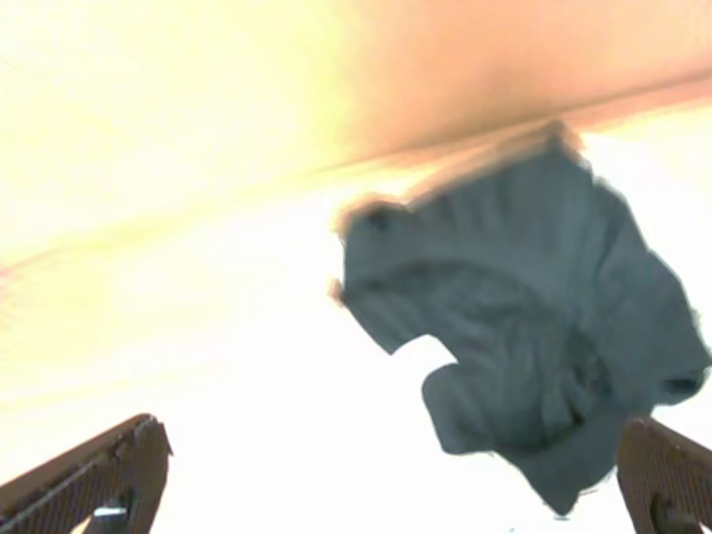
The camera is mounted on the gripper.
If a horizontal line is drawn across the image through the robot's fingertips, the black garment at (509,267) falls above it.
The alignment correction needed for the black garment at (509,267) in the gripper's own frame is 6.9 cm to the right and 4.9 cm down.
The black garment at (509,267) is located 20.6 cm from the end effector's fingertips.
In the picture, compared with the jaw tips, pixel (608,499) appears lower.
